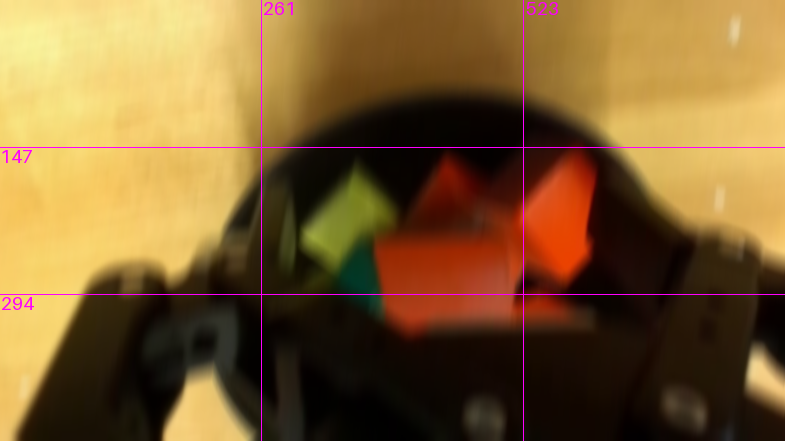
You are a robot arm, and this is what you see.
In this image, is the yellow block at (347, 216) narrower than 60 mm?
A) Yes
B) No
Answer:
A)
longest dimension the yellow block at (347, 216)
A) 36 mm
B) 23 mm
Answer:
A)
